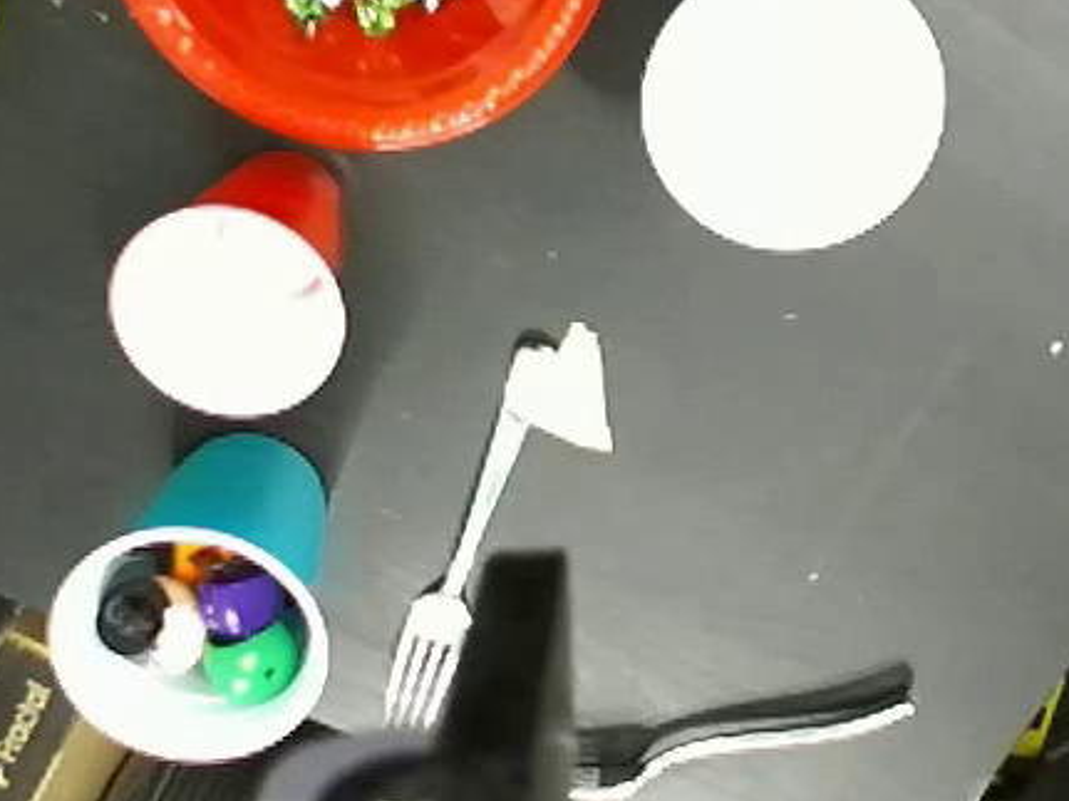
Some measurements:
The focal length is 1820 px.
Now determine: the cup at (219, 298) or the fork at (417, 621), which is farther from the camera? the fork
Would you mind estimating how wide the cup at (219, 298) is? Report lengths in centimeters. 7.8 centimeters
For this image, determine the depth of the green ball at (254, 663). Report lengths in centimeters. 68.7 centimeters
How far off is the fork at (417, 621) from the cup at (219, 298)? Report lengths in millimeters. 207 millimeters
